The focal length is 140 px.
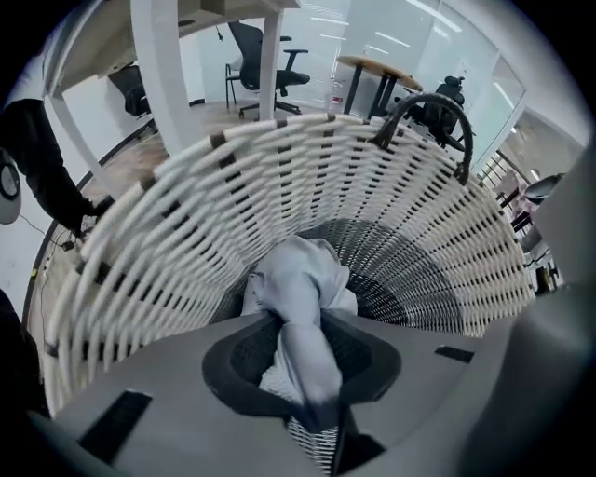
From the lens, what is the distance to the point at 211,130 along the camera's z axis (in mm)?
907

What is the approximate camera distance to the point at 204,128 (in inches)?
37.10

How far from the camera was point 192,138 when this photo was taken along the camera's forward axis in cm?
82.5
